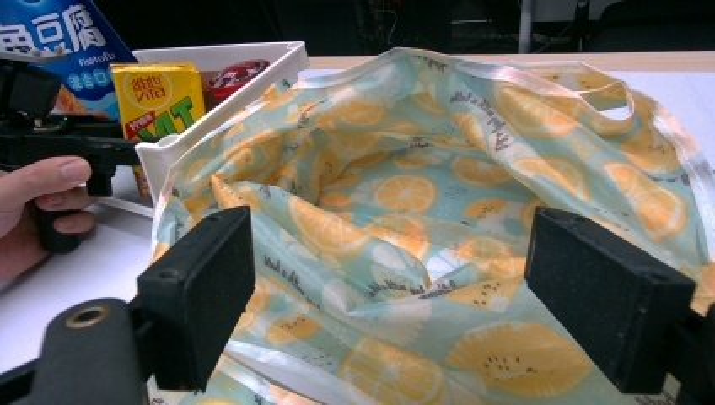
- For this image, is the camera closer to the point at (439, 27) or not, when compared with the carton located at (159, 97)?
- No
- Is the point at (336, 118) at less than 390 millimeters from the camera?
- Yes
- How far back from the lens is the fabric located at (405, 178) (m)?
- 0.302 meters
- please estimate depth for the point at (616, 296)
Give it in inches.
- 2.7 inches
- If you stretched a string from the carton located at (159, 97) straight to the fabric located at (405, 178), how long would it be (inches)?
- 8.2 inches
